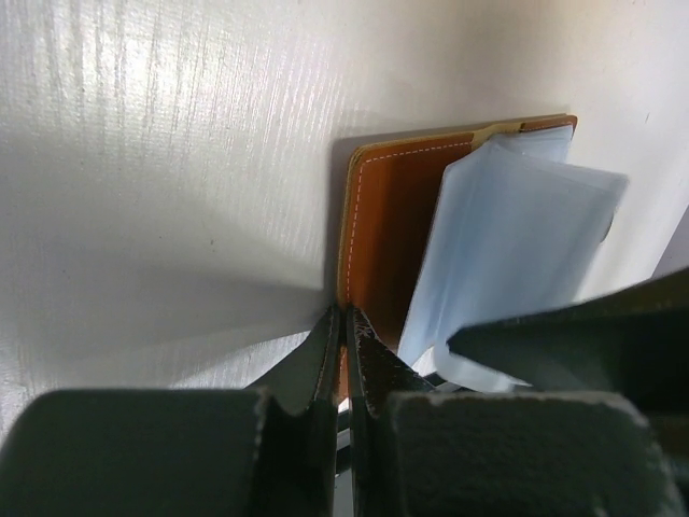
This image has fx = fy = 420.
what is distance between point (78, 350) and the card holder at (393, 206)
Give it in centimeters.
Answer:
Best guess: 10.0 centimeters.
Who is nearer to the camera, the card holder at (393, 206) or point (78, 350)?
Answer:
Point (78, 350) is closer.
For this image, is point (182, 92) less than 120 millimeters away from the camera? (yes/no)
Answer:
yes
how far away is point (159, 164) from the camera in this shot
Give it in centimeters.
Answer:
Its depth is about 9.1 centimeters.
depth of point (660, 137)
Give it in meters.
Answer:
0.314 meters.
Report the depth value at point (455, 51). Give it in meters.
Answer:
That's 0.136 meters.
